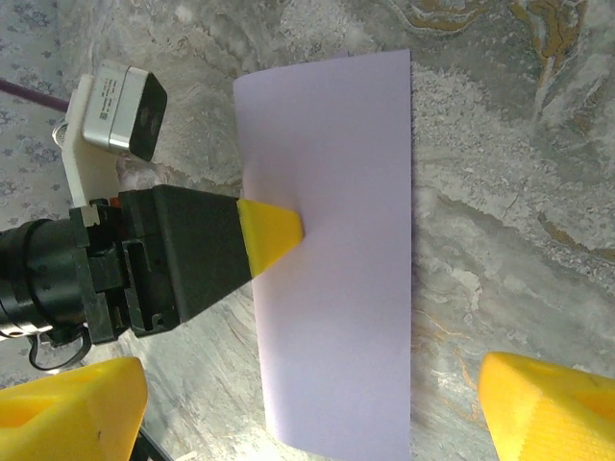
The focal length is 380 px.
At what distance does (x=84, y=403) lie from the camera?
0.070 m

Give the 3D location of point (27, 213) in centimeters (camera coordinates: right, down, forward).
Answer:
(-48.5, -3.0, 63.9)

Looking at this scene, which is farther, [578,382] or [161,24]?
[161,24]

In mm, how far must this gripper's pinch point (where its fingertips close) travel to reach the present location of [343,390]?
140

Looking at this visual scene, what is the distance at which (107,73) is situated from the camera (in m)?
0.180

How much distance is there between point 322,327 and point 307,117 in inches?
4.90

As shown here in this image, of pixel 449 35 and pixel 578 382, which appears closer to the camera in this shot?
pixel 578 382

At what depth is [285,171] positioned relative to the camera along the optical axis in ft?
0.762

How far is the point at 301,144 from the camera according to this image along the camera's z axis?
0.222 meters

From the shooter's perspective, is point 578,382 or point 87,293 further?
point 87,293

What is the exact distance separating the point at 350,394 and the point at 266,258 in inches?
3.99

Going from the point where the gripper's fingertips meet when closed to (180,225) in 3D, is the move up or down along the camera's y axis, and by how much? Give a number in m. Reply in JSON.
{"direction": "up", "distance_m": 0.038}

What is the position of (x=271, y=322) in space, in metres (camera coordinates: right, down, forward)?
(-0.026, 0.062, 0.257)

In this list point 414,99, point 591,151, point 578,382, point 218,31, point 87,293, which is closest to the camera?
point 578,382

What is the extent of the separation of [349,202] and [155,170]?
263mm

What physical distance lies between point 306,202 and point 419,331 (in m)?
0.095

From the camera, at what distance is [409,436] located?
190 mm

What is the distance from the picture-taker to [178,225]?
15.7 cm

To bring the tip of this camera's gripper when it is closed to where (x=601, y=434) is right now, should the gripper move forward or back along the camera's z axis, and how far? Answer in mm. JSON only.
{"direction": "back", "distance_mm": 36}

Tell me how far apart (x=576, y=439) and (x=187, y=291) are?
135 mm

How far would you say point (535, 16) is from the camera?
0.138 m

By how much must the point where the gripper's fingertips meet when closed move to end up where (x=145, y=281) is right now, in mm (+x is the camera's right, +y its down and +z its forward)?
(-71, -13, 68)

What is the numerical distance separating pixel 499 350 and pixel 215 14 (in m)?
0.295

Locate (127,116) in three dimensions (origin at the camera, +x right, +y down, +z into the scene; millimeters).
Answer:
(-88, -56, 181)

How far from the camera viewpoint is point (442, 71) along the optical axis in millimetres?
164

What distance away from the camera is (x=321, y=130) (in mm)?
211

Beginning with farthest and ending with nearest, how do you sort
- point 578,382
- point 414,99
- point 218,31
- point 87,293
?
point 218,31, point 414,99, point 87,293, point 578,382
